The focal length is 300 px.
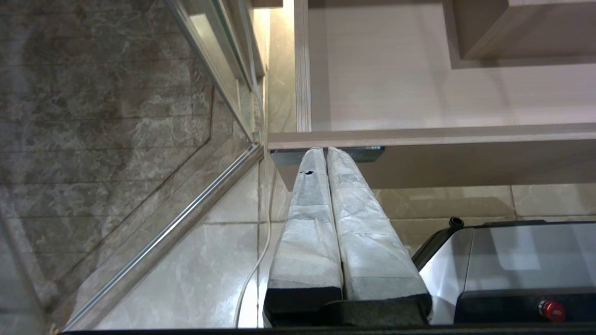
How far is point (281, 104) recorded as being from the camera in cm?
74.2

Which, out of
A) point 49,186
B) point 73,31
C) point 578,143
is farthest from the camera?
point 73,31

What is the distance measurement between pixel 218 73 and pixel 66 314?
1.981ft

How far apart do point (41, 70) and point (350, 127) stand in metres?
0.82

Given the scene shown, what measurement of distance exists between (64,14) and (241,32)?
60.9 centimetres

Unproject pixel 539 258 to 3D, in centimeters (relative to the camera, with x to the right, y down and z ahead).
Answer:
(33.7, 12.0, 41.6)

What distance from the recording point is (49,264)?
2.149 feet

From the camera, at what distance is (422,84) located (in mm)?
463

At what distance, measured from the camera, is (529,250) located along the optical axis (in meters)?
0.42

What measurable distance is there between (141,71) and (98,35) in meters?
0.17

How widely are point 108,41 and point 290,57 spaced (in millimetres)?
473

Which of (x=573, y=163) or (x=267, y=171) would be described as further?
(x=267, y=171)

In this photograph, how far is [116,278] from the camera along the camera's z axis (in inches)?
24.41

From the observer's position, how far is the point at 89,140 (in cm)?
71.0

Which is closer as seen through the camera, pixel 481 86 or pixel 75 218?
pixel 481 86

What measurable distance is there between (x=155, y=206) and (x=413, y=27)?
61.6 centimetres

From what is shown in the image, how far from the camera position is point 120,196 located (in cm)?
67.4

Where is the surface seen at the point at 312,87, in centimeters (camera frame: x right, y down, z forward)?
(2.4, -13.1, 47.1)

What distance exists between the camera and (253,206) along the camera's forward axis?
2.232ft

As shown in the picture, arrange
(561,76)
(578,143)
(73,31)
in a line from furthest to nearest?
(73,31)
(561,76)
(578,143)

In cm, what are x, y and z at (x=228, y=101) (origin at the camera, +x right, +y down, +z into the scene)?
(-10.4, -10.7, 46.1)

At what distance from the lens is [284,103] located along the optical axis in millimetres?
741
